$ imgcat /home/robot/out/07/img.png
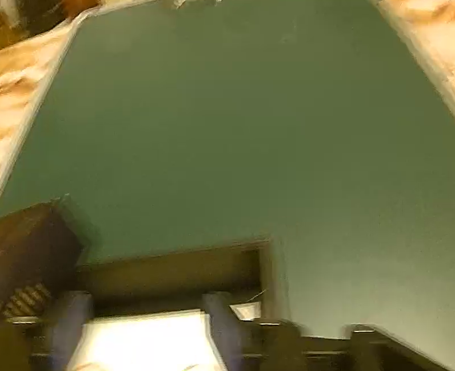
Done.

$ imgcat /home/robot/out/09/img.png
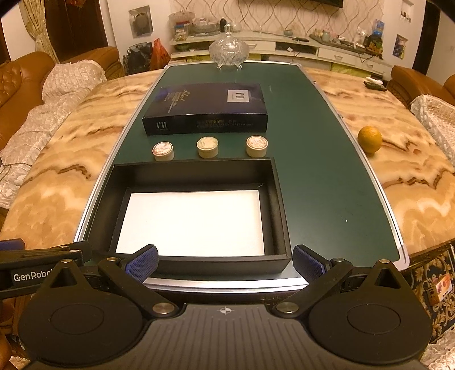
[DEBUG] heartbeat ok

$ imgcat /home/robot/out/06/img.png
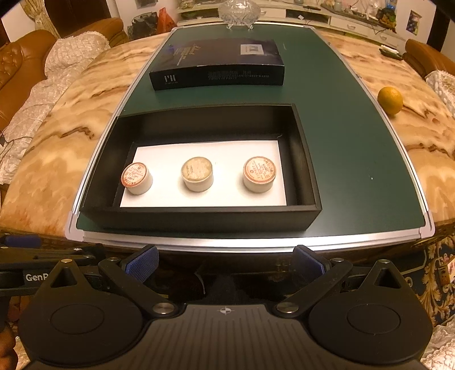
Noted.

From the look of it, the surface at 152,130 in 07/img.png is 19.5 inches from the camera.
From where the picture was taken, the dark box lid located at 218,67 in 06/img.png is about 14.4 inches away.
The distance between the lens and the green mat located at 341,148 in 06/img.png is 11.9 inches.
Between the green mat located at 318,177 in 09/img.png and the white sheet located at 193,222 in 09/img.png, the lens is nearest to the white sheet.
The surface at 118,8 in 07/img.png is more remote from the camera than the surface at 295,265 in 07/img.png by 18.8 inches.
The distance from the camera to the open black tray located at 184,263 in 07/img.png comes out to 11.7 inches.
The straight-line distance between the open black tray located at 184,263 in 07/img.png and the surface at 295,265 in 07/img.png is 3.8 inches.
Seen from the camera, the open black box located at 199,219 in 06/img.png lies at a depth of 8.7 inches.
